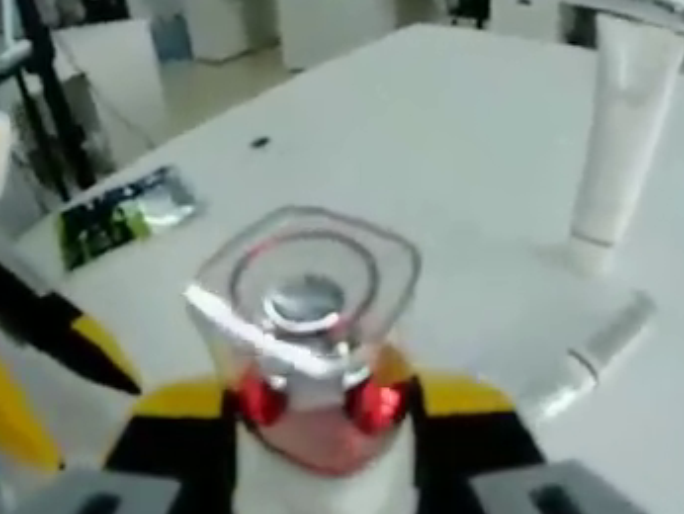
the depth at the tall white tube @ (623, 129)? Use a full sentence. The camera depth at the tall white tube @ (623, 129) is 20.1 cm.
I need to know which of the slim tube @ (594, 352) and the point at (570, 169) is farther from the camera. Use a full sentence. When the slim tube @ (594, 352) and the point at (570, 169) are compared by camera distance, the farther is the point at (570, 169).
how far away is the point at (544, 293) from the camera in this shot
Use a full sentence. The image puts the point at (544, 293) at a depth of 27.1 cm.
